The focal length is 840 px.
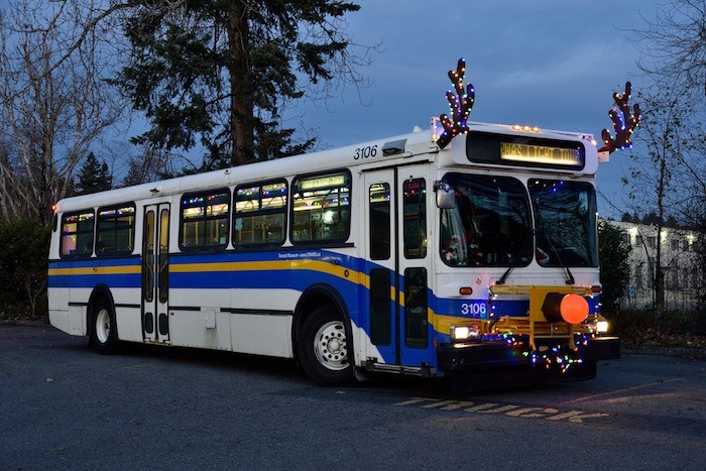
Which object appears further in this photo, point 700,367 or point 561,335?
point 700,367

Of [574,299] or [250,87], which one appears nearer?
[574,299]

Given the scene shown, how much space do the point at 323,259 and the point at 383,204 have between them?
4.42 ft

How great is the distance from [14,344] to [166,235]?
19.4 ft

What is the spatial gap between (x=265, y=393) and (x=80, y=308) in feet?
25.2

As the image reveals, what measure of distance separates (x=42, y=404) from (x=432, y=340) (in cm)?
471

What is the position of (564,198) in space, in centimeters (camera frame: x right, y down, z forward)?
(265, -47, 1056)

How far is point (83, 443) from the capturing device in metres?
7.86

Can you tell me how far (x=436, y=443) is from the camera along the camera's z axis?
749 cm

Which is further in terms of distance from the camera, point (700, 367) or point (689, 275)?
point (689, 275)

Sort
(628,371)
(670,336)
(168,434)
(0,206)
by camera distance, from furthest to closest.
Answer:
(0,206)
(670,336)
(628,371)
(168,434)

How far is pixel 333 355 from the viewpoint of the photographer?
1119 cm

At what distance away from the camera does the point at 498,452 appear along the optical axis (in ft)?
23.2

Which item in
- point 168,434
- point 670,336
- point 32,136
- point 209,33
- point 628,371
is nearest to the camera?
point 168,434

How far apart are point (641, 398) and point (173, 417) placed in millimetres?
5383

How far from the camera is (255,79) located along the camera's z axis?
885 inches

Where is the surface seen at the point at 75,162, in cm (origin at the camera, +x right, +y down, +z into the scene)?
(-971, -254, 2945)

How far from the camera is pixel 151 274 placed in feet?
49.2

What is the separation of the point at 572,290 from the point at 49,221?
24.4 m

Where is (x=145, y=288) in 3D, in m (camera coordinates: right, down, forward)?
(-3.72, 0.96, 15.12)

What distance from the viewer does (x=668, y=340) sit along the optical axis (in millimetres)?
16266

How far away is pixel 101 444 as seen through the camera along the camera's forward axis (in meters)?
7.81

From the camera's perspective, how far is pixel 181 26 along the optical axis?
20.3 metres
